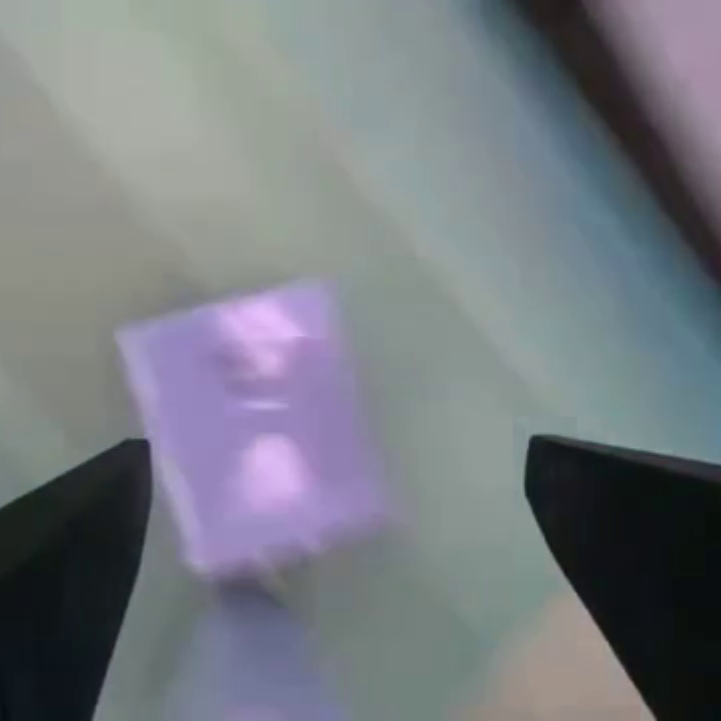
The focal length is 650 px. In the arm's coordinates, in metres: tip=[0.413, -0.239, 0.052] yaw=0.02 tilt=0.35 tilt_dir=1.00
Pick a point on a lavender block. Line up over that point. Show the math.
Lavender block: at (253, 425)
Spot straight below the gripper: (303, 432)
Error right in the image ~ -0.011 m
Error up in the image ~ 0.002 m
Image right, in the arm's axes = (cos(yaw), sin(yaw)) = (cos(0.02), sin(0.02)) = (1.000, 0.020)
Image up, in the arm's axes = (-sin(yaw), cos(yaw)) = (-0.020, 1.000)
Move = error right * image right + error up * image up = -0.011 * (1.000, 0.020) + 0.002 * (-0.020, 1.000) = (-0.011, 0.002) m
Target = tip + move = (0.413, -0.239) + (-0.011, 0.002) = (0.402, -0.237) m
Length of the move = sqrt((-0.011)**2 + 0.002**2) = 0.011 m
Lined up already (within 0.02 m)? 0.011 < 0.02, so yes
